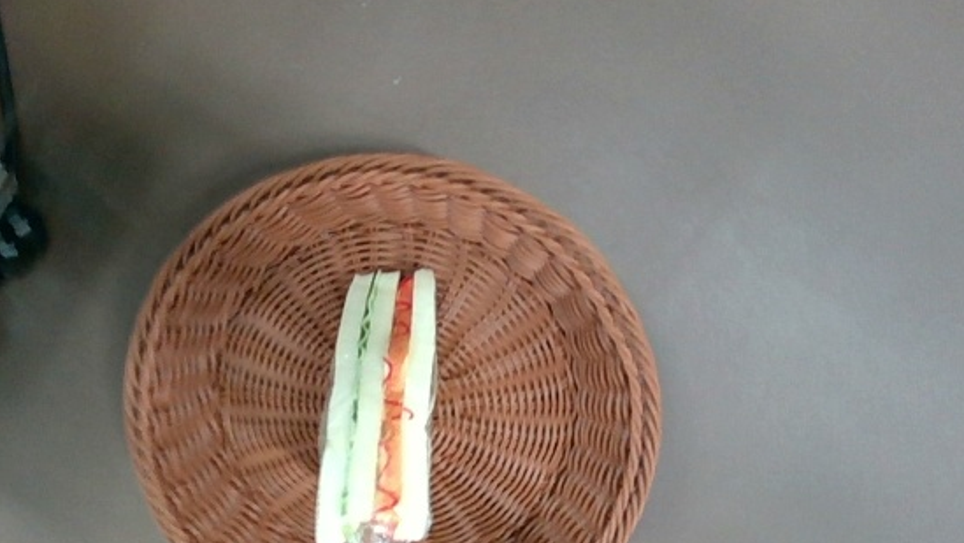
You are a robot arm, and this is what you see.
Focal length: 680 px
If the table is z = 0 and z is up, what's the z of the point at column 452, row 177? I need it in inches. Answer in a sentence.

Measured up from the table, the point at column 452, row 177 is at 2.2 inches.

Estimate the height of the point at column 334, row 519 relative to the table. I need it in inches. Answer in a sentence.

The point at column 334, row 519 is 4.9 inches above the table.

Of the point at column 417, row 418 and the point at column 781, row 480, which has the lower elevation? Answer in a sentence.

Of the point at column 417, row 418 and the point at column 781, row 480, the point at column 781, row 480 is lower.

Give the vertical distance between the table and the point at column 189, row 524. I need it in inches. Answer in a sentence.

Relative to the table, the height of the point at column 189, row 524 is 1.9 inches.

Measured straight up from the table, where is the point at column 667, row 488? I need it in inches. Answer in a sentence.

The point at column 667, row 488 is 0.0 inches above the table.

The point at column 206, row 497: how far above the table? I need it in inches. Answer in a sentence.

The point at column 206, row 497 is 1.3 inches above the table.

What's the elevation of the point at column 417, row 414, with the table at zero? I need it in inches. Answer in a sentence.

Relative to the table, the height of the point at column 417, row 414 is 3.6 inches.

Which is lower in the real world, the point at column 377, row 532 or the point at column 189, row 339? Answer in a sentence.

The one that's lower is the point at column 189, row 339.

